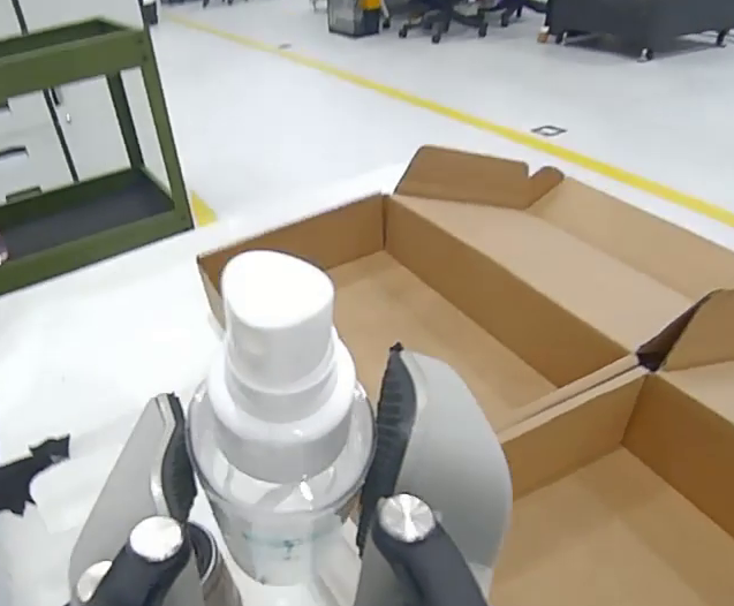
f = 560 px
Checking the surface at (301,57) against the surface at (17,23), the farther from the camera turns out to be the surface at (301,57).
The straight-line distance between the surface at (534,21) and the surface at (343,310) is 4.7 m.
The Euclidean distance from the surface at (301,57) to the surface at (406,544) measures 4.7 m.
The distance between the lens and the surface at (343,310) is 0.5 m.
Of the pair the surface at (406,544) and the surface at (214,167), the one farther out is the surface at (214,167).
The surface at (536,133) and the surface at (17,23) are 2.1 m apart.
